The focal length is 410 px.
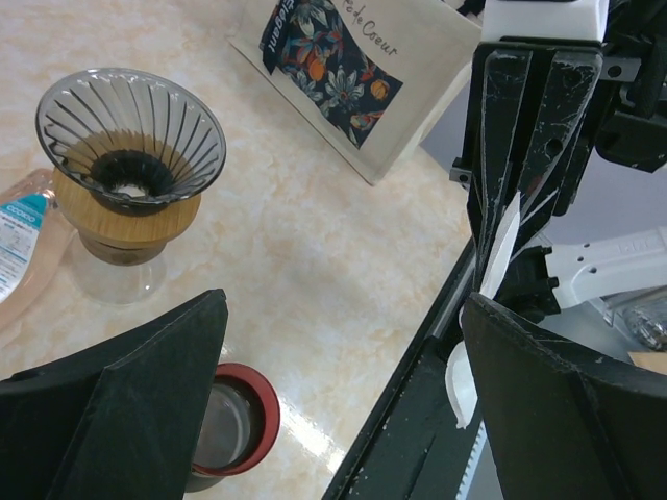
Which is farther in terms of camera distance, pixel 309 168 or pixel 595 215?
pixel 595 215

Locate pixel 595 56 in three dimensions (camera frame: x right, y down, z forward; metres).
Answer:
(0.122, -0.092, 0.191)

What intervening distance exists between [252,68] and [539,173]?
1.835 feet

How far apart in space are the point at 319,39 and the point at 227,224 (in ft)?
0.998

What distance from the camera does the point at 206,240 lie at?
47.1 cm

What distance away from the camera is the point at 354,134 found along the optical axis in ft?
2.017

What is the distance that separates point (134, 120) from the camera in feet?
0.969

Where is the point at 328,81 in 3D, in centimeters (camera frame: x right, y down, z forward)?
(-1.5, -25.0, 60.2)

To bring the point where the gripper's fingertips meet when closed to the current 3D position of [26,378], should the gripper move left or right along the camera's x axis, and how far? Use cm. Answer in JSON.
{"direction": "left", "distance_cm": 5.7}

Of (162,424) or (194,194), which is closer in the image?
(162,424)

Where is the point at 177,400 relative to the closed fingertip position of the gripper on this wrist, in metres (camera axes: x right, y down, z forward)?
(-0.044, 0.021, -0.041)

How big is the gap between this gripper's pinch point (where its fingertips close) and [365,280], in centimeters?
40.6

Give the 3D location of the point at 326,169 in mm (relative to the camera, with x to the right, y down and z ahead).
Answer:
(-18, -123, 618)

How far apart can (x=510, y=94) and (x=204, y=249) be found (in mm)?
360

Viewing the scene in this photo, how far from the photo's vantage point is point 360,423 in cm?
45.5

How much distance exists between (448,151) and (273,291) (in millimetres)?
502

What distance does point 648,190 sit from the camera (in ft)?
2.212

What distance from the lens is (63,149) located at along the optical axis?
24.0 cm

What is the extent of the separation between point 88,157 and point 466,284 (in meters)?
0.534

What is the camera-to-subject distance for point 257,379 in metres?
0.300

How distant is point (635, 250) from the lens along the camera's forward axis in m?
0.442

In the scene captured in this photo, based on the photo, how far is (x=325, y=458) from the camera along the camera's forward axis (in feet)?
1.375

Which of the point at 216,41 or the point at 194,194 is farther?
the point at 216,41

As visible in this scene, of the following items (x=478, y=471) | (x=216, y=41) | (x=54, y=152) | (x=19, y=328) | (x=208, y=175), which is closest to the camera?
(x=54, y=152)

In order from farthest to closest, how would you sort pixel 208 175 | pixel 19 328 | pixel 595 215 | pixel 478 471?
pixel 595 215 > pixel 478 471 > pixel 19 328 > pixel 208 175

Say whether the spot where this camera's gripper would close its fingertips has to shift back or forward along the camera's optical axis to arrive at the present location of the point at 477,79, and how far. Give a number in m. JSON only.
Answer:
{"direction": "forward", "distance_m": 0.073}

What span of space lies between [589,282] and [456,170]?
0.289m
